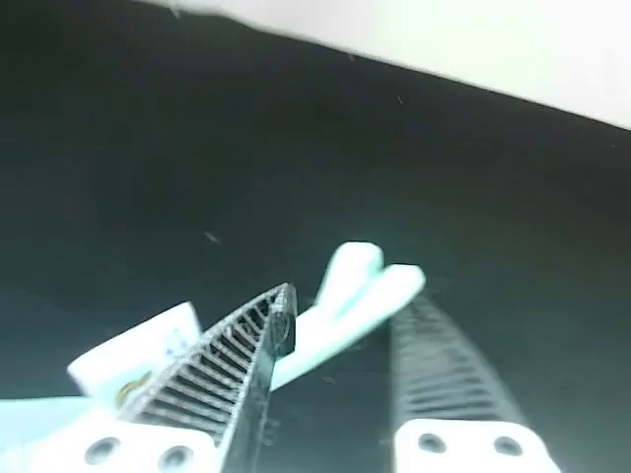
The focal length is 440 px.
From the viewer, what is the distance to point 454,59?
1.445ft

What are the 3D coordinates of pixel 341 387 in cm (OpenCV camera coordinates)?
(1.1, 10.9, 32.0)

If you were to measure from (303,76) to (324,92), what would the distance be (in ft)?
0.09

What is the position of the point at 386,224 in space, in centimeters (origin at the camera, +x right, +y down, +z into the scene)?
(5.1, -1.1, 37.3)

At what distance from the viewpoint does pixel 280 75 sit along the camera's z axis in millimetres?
438

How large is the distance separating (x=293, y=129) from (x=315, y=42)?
107 millimetres

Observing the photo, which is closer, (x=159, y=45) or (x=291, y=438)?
(x=291, y=438)

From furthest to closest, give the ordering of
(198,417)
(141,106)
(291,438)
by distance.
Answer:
(141,106) > (291,438) > (198,417)

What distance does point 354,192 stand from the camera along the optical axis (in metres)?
0.39

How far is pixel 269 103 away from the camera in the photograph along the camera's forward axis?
0.43 metres

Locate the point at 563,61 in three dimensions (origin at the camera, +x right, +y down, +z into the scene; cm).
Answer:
(22.3, -16.5, 41.9)

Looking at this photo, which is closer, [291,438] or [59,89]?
[291,438]

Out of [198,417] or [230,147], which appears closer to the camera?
[198,417]

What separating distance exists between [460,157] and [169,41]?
1.030 ft

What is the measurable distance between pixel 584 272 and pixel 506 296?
0.216 ft

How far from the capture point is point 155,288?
1.162 feet

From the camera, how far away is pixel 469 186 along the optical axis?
1.265ft

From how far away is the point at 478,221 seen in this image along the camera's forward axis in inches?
14.63

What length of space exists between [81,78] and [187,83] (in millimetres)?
105

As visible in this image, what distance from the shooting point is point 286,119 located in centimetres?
41.8

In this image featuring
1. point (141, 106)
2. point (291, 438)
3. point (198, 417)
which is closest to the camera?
point (198, 417)

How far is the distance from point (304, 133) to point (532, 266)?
0.23 m

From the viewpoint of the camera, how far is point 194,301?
0.35 metres
